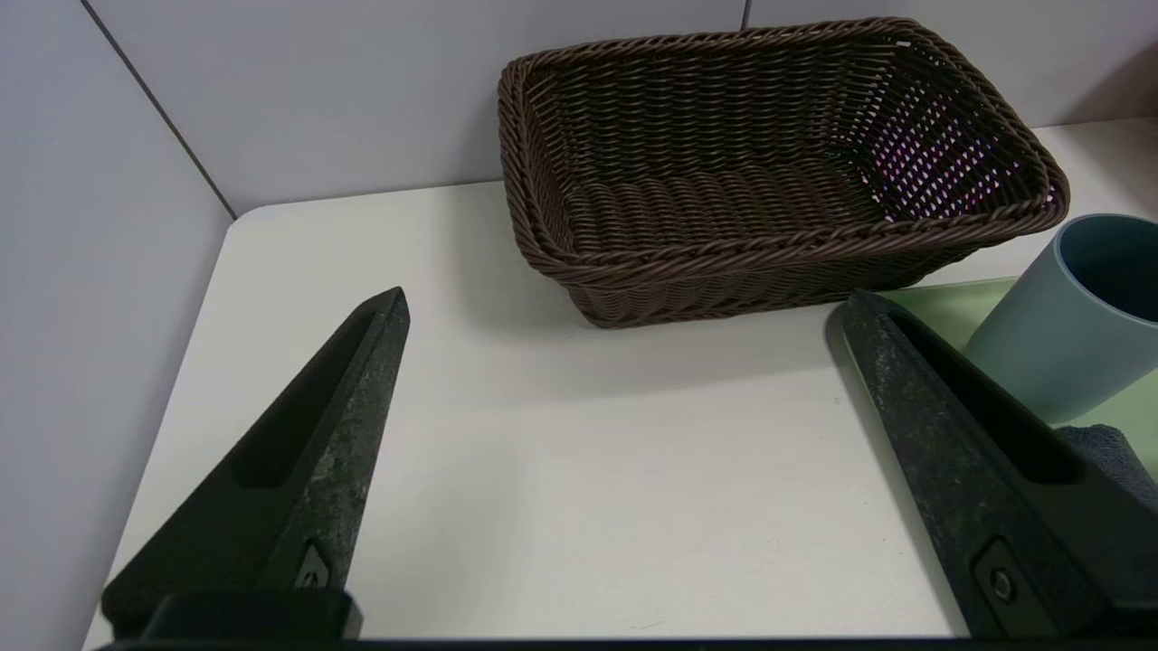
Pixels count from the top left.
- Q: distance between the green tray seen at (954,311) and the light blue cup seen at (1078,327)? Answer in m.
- 0.11 metres or so.
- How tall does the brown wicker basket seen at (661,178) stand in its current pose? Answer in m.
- Its top is 0.10 metres up.
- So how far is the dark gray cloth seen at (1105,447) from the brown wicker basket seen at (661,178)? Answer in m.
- About 0.31 metres.
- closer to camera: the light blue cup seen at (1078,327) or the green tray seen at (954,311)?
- The light blue cup sits closer.
